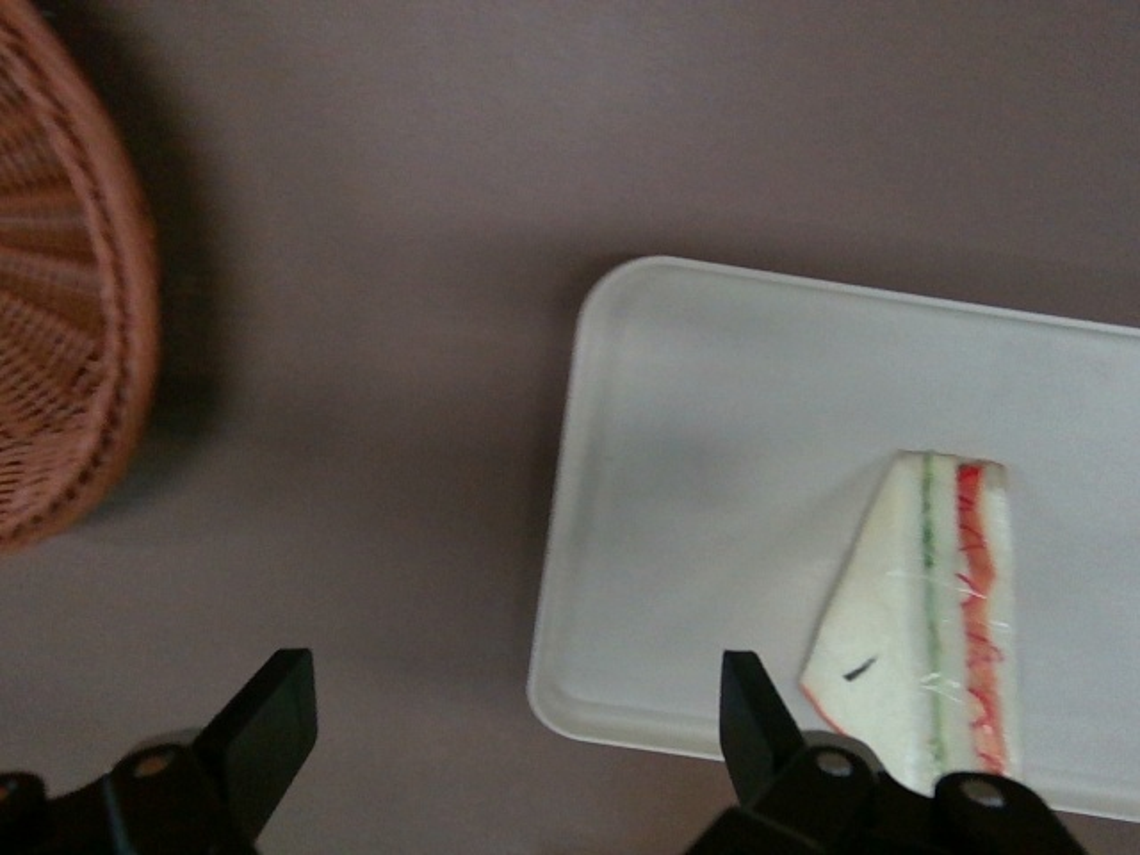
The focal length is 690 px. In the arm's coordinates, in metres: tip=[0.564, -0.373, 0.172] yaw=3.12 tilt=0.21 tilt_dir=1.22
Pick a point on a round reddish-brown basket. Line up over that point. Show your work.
Round reddish-brown basket: pixel (81, 373)
Spot straight below the gripper: (570, 420)
Gap right in the picture ≈ -0.226 m
Gap up in the picture ≈ 0.024 m
Picture right, in the arm's axes = (cos(yaw), sin(yaw)) = (cos(3.12), sin(3.12)) = (-1.000, 0.022)
Picture up, in the arm's axes = (-sin(yaw), cos(yaw)) = (-0.022, -1.000)
Move = gap right × picture right + gap up × picture up = -0.226 × (-1.000, 0.022) + 0.024 × (-0.022, -1.000) = (0.225, -0.029) m
Target = tip + move = (0.564, -0.373) + (0.225, -0.029) = (0.789, -0.402) m
Length of the move = √(0.225² + (-0.029)²) = 0.227 m
Lined up to begin with (within 0.02 m)? 0.227 ≥ 0.02, so no
